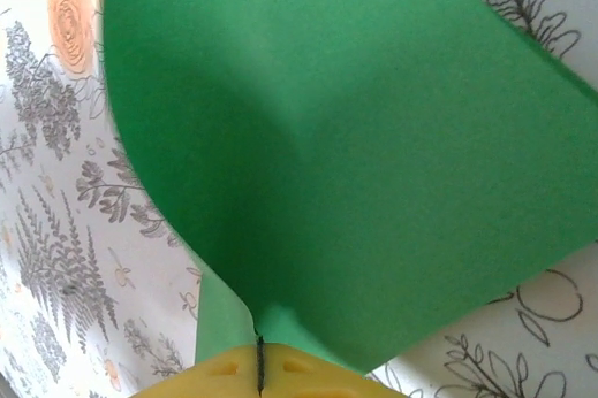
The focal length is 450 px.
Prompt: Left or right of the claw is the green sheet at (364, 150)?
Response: right

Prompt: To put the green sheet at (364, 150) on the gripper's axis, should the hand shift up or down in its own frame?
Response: up

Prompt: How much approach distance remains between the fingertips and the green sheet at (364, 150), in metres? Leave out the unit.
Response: 0.01

